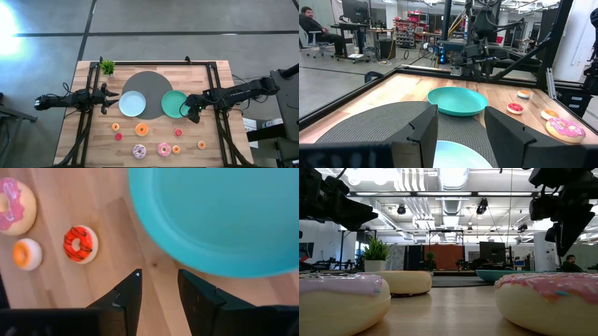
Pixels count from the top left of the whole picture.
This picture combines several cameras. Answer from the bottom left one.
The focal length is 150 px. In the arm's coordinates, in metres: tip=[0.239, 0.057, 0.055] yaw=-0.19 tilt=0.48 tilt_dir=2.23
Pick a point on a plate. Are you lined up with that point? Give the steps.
Plate: at (219, 214)
Spot straight below the gripper: (179, 265)
Gap right in the picture ≈ 0.038 m
Gap up in the picture ≈ 0.054 m
Picture right, in the arm's axes = (cos(yaw), sin(yaw)) = (cos(-0.19), sin(-0.19)) = (0.982, -0.189)
Picture up, in the arm's axes = (-sin(yaw), cos(yaw)) = (0.189, 0.982)
Move = gap right * picture right + gap up * picture up = 0.038 * (0.982, -0.189) + 0.054 * (0.189, 0.982) = (0.048, 0.046) m
Target = tip + move = (0.239, 0.057) + (0.048, 0.046) = (0.287, 0.103) m
Distance to move = sqrt(0.048^2 + 0.046^2) = 0.066 m
Lined up (within 0.02 m)? 0.066 >= 0.02, so no
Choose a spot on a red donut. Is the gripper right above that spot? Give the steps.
Red donut: at (80, 244)
Spot straight below the gripper: (179, 265)
Gap right in the picture ≈ -0.123 m
Gap up in the picture ≈ 0.023 m
Picture right, in the arm's axes = (cos(yaw), sin(yaw)) = (cos(-0.19), sin(-0.19)) = (0.982, -0.189)
Picture up, in the arm's axes = (-sin(yaw), cos(yaw)) = (0.189, 0.982)
Move = gap right * picture right + gap up * picture up = -0.123 * (0.982, -0.189) + 0.023 * (0.189, 0.982) = (-0.116, 0.046) m
Target = tip + move = (0.239, 0.057) + (-0.116, 0.046) = (0.123, 0.103) m
Distance to move = sqrt((-0.116)^2 + 0.046^2) = 0.125 m
Lined up (within 0.02 m)? 0.125 >= 0.02, so no
